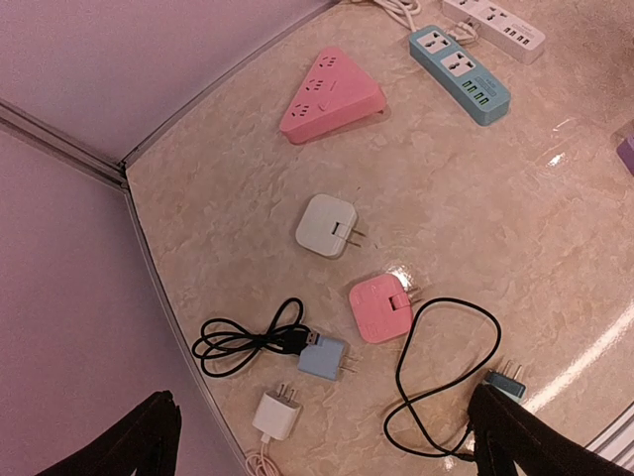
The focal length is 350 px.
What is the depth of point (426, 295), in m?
0.351
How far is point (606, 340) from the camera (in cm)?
27.3
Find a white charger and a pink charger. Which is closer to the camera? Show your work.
White charger: pixel (329, 218), depth ~ 39.1 cm
Pink charger: pixel (379, 299), depth ~ 35.1 cm
Depths: 35.1 < 39.1
Closer: pink charger
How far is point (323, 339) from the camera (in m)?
0.347
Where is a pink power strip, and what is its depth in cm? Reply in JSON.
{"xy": [338, 93], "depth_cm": 39.9}
